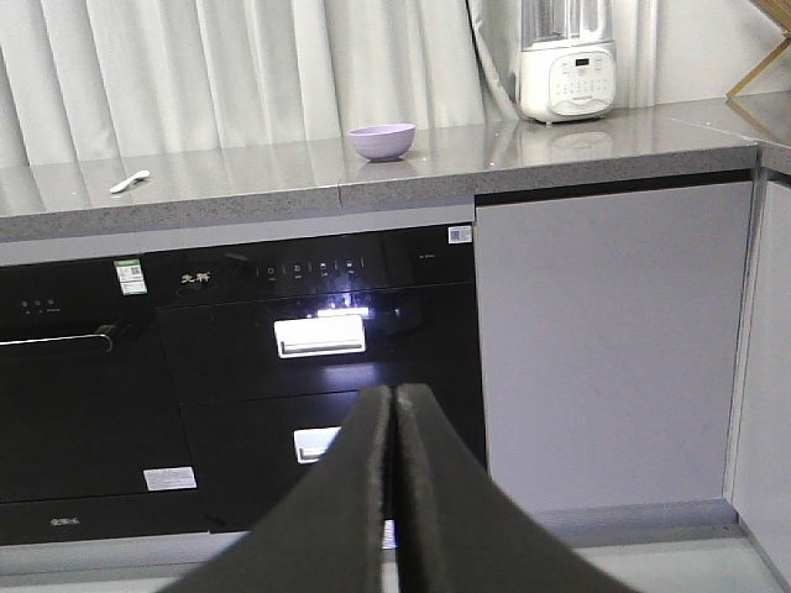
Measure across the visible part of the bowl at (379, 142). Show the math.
True size ≈ 11.5 cm
Edge pixels: (351, 142), (412, 142)
Size in pixels = 412 - 351 = 61 px
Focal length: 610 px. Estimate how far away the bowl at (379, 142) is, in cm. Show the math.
Depth = focal length × true size / size in pixels = 610 × 11.5 / 61 = 115.0 cm
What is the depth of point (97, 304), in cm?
112.0
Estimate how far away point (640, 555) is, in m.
1.268
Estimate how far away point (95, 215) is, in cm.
104.7
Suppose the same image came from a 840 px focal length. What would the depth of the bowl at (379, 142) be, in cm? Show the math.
Depth = focal length × true size / size in pixels = 840 × 11.5 / 61 = 158.4 cm
